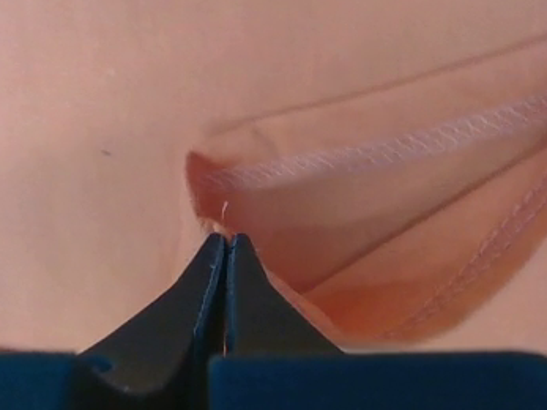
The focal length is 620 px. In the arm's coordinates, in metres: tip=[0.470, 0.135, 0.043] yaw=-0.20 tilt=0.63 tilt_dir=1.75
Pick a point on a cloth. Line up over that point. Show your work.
Cloth: at (416, 35)
Going straight down, the gripper lands at: (252, 212)
Error right in the picture ≈ 0.040 m
Error up in the picture ≈ 0.048 m
Picture right, in the arm's axes = (cos(yaw), sin(yaw)) = (cos(-0.20), sin(-0.20)) = (0.980, -0.199)
Picture up, in the arm's axes = (-sin(yaw), cos(yaw)) = (0.199, 0.980)
Move = error right × picture right + error up × picture up = 0.040 × (0.980, -0.199) + 0.048 × (0.199, 0.980) = (0.049, 0.039) m
New position = tip + move = (0.470, 0.135) + (0.049, 0.039) = (0.519, 0.174) m
Length of the move = √(0.049² + 0.039²) = 0.063 m
Already lined up (within 0.02 m)? 0.063 ≥ 0.02, so no
